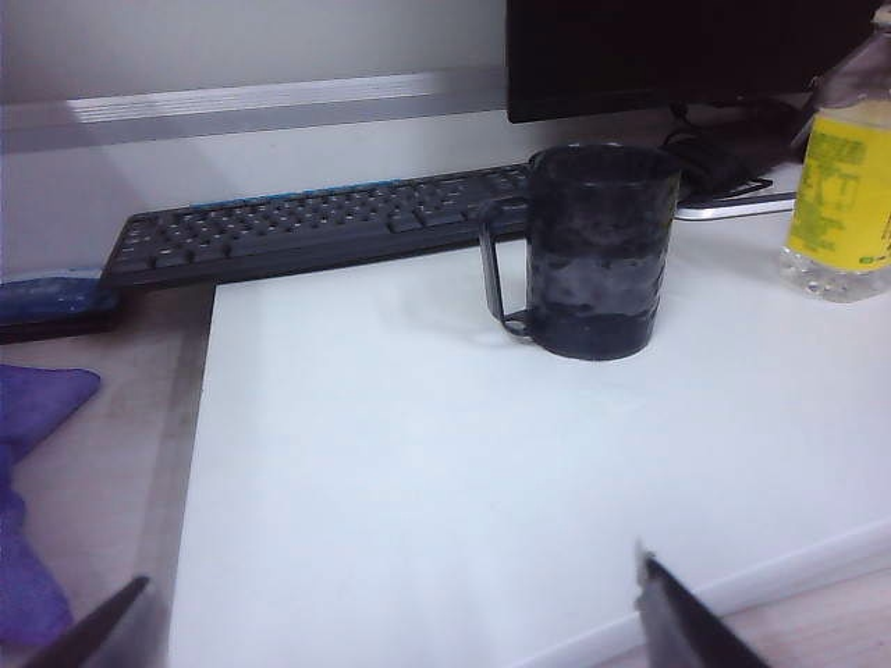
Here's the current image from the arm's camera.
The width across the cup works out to 9.7 cm.
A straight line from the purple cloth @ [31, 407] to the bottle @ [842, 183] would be 50.0 cm long.
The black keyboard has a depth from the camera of 47.6 cm.
